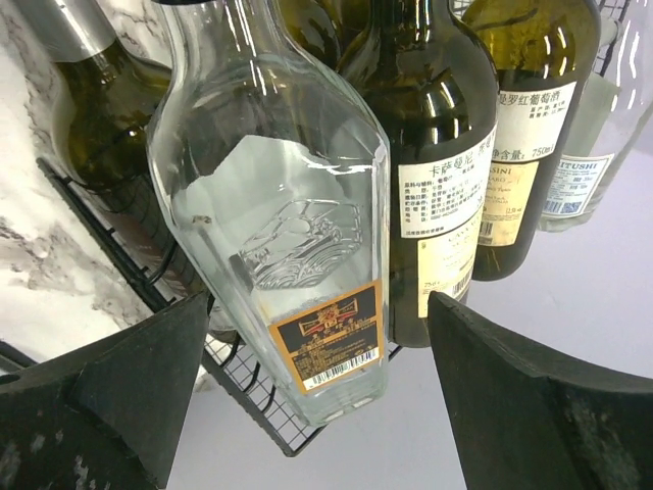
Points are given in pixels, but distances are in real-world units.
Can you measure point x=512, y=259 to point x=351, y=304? Somewhere around 197 mm.
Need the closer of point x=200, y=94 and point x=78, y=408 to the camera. Point x=78, y=408 is nearer the lens.
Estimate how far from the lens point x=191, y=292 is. Its depth is about 243 mm.
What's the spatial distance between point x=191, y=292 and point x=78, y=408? About 172 mm, straight-line.
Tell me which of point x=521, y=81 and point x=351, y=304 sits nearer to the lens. It's point x=351, y=304.
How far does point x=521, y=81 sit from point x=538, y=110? My estimate is 20 mm.
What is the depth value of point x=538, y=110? Somewhere near 208 mm.
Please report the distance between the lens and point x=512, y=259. About 309 mm from the camera.
